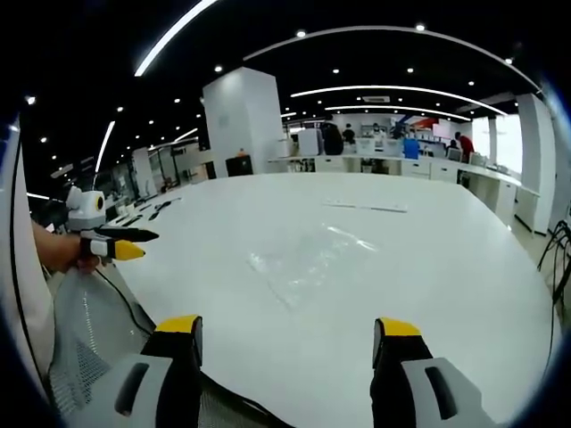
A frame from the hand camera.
Point (166, 199): more than 300 cm from the lens or not? True or false?

false

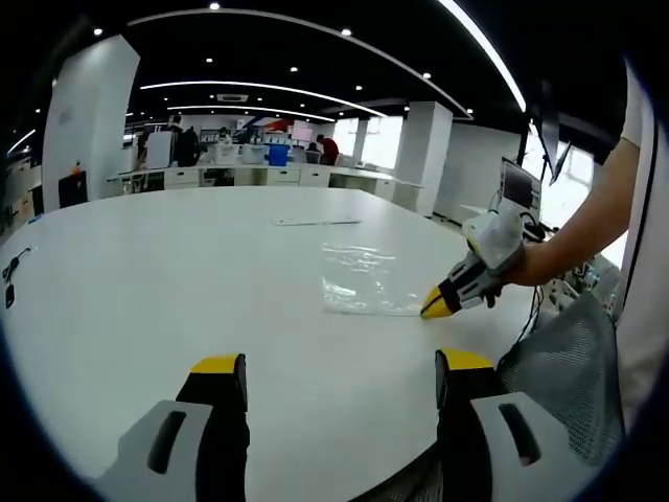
Point (353, 139): more than 800 cm from the lens or not? True or false?

false

